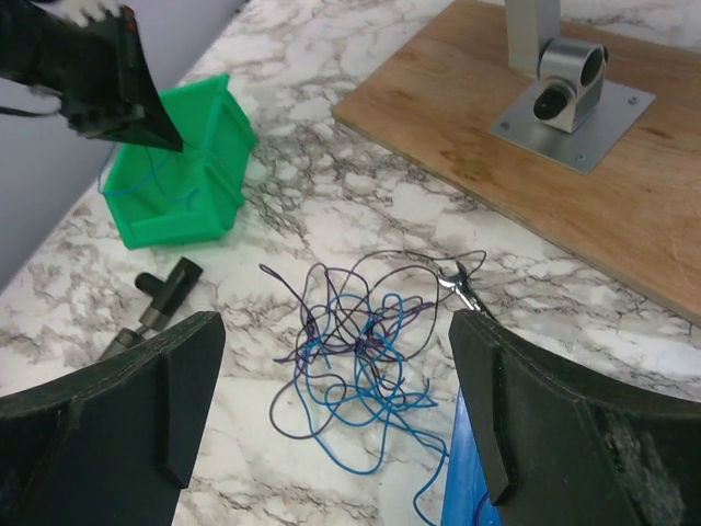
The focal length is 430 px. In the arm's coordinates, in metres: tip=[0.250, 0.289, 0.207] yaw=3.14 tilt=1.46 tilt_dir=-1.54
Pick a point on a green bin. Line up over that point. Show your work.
Green bin: at (169, 197)
Going straight down, the gripper lands at: (432, 434)
Gap right in the picture ≈ -0.280 m
Gap up in the picture ≈ 0.286 m
Picture right, in the arm's axes = (cos(yaw), sin(yaw)) = (cos(3.14), sin(3.14)) = (-1.000, 0.002)
Picture up, in the arm's axes = (-sin(yaw), cos(yaw)) = (-0.002, -1.000)
Move = gap right · picture right + gap up · picture up = -0.280 · (-1.000, 0.002) + 0.286 · (-0.002, -1.000) = (0.279, -0.287) m
Target = tip + move = (0.250, 0.289) + (0.279, -0.287) = (0.529, 0.002) m
Distance to move = √(0.279² + (-0.287)²) = 0.400 m
Lined up before moving (within 0.02 m)? 0.400 ≥ 0.02, so no
